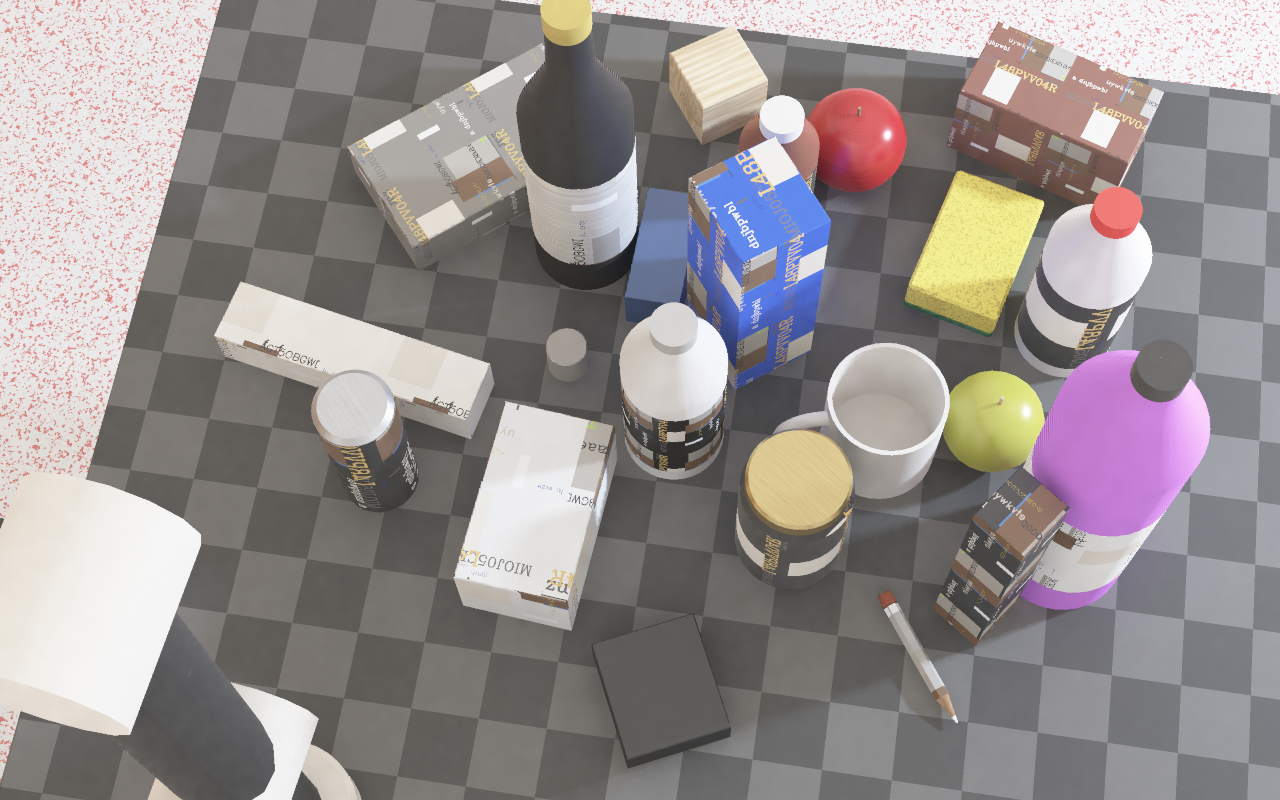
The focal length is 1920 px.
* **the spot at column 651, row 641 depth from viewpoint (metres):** 1.26
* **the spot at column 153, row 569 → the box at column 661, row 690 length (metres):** 0.55
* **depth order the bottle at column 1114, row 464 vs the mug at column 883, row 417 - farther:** mug
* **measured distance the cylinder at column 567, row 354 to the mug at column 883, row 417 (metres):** 0.23
